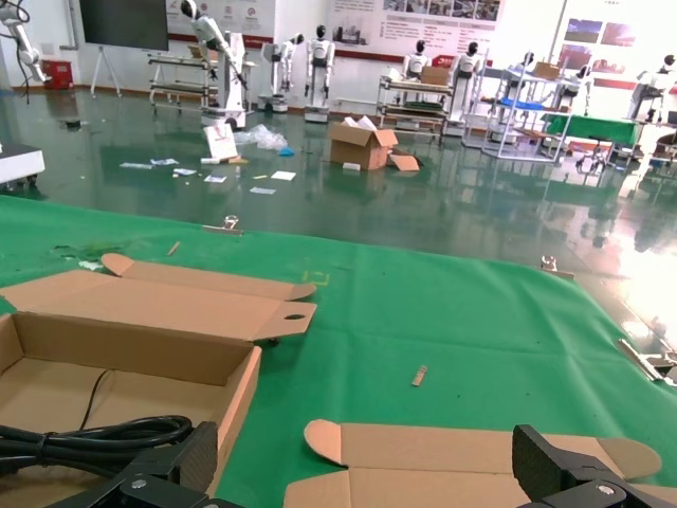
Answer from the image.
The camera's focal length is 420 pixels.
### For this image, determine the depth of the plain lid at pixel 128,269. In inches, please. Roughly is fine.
23 inches.

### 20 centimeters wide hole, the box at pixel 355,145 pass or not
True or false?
False.

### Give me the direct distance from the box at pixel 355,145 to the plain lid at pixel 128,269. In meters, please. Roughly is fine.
3.77 meters.

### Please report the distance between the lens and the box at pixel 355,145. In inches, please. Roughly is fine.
163 inches.

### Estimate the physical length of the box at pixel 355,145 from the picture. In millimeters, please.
572 millimeters.

